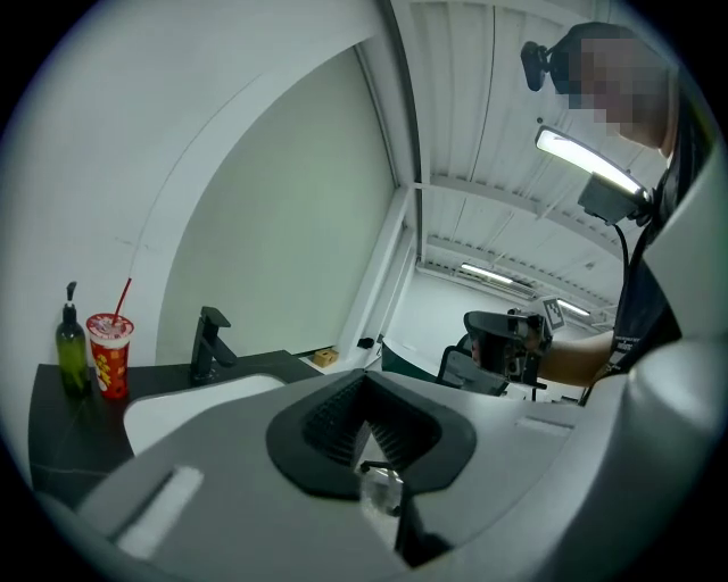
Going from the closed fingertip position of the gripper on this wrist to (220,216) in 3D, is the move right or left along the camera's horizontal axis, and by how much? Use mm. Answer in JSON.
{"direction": "left", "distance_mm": 491}

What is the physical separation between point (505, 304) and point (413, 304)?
2.79 meters

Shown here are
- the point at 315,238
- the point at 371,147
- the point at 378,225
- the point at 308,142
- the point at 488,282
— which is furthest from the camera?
the point at 488,282

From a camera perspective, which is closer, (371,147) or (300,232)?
(300,232)

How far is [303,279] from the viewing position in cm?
98.3

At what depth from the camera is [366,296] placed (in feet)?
5.91

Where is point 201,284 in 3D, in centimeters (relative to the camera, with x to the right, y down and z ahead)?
(-55.9, -1.2, 47.2)

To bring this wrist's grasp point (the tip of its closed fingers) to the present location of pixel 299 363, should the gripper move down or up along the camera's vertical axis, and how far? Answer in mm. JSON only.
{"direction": "down", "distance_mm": 254}

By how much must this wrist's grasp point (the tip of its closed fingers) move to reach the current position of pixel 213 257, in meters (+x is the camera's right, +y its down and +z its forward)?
(-0.528, -0.161, 0.376)

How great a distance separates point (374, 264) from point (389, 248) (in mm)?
261

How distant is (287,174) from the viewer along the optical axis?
2.101 feet

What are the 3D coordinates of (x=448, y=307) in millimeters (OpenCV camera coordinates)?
(2473, 554, 4587)

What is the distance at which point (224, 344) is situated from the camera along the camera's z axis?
0.32 metres

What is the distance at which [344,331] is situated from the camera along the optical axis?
1778 millimetres

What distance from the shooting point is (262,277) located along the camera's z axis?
716 millimetres

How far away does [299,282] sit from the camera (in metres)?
0.96

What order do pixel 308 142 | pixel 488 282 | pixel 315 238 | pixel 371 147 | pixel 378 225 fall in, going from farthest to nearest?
pixel 488 282 → pixel 378 225 → pixel 371 147 → pixel 315 238 → pixel 308 142

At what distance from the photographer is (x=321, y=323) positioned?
133.7 centimetres

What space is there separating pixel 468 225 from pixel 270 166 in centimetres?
309.5

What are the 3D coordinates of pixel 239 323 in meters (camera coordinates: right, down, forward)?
(-0.543, 0.157, 0.659)

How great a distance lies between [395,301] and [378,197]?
2396 mm

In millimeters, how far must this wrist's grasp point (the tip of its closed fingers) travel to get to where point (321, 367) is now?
1472

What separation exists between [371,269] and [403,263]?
1185 millimetres

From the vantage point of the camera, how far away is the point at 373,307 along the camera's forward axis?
9.160ft

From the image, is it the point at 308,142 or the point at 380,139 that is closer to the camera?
the point at 308,142

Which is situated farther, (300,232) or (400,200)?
(400,200)

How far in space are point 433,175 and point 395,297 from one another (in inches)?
93.79
